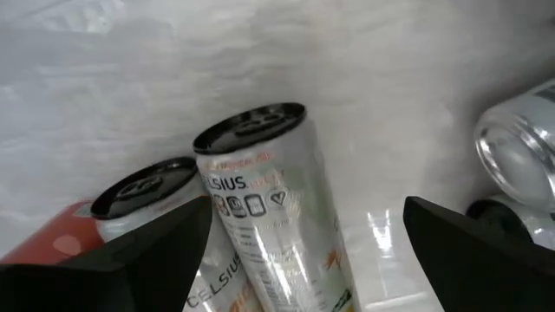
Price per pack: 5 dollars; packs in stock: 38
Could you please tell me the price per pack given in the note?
5 dollars
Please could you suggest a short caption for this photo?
Gripper above drink cans
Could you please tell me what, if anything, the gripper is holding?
Nothing, as far as can be seen
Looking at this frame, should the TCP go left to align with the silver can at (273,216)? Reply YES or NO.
YES
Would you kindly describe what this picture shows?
Several drink cans, including silver and red ones, lie on a pale, shiny surface, with dark gripper fingers at the bottom edge.
